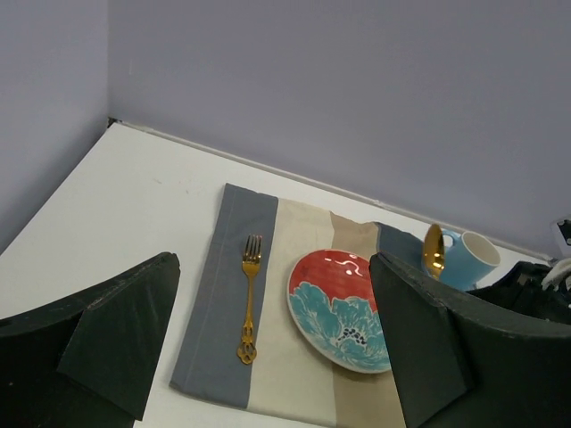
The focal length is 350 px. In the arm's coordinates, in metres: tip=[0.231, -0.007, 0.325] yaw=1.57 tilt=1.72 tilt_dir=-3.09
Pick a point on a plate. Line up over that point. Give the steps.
Plate: at (332, 305)
Going straight down, the gripper lands: below the picture
Error right in the picture ≈ 0.190 m
Error up in the picture ≈ 0.217 m
Picture right, in the arm's axes = (cos(yaw), sin(yaw)) = (cos(1.57), sin(1.57)) = (0.001, 1.000)
Picture up, in the arm's axes = (-sin(yaw), cos(yaw)) = (-1.000, 0.001)
Move = error right × picture right + error up × picture up = 0.190 × (0.001, 1.000) + 0.217 × (-1.000, 0.001) = (-0.217, 0.190) m
Target = tip + move = (0.231, -0.007) + (-0.217, 0.190) = (0.014, 0.183) m
Distance to move = √((-0.217)² + 0.190²) = 0.288 m
Already lined up (within 0.02 m)? 0.288 ≥ 0.02, so no
